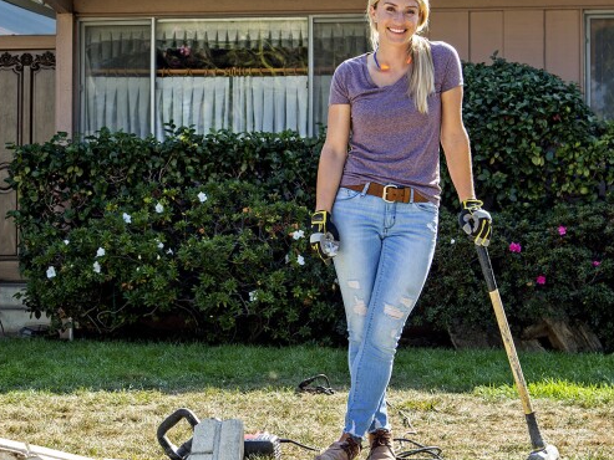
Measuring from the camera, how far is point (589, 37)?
10099 mm

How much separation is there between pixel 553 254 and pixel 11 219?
518 centimetres

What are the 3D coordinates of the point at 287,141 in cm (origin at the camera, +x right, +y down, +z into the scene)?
(-16, -72, 916)

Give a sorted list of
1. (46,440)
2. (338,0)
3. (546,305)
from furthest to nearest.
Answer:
(338,0) → (546,305) → (46,440)

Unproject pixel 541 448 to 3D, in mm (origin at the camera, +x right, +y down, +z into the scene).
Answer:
(931, 871, 4582)

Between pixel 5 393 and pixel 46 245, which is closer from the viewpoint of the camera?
pixel 5 393

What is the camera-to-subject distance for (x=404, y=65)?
13.8 feet

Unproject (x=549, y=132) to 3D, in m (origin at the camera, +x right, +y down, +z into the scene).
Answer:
(1.90, -0.77, 9.00)

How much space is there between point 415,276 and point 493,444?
1151mm

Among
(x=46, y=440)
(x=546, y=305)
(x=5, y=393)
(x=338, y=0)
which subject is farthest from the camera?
(x=338, y=0)

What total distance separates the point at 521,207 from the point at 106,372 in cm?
370

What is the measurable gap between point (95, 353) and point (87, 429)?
2.62m

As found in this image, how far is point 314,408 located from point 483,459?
1.39 meters

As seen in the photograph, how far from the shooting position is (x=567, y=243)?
859 centimetres

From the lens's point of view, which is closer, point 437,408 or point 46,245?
point 437,408

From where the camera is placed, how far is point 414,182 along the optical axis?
4145mm

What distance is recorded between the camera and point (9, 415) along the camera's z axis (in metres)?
5.57

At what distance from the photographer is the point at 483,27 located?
9996 millimetres

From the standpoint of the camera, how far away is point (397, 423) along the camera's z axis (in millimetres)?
5406

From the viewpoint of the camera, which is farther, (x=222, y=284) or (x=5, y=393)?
(x=222, y=284)

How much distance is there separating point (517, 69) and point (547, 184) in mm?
1016

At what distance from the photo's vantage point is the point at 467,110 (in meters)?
9.04

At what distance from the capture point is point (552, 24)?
32.7 feet
